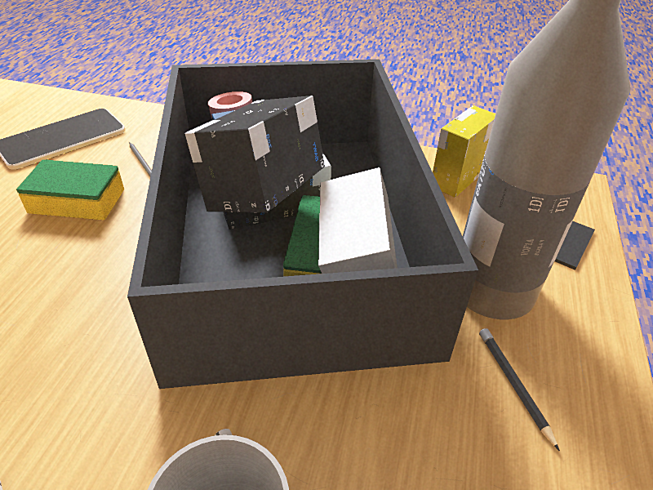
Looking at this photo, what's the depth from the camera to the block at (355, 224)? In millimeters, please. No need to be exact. 484 mm
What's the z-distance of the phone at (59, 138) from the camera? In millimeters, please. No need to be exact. 728 mm
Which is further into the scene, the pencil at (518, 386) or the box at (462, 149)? the box
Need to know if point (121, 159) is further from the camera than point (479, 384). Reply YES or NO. YES
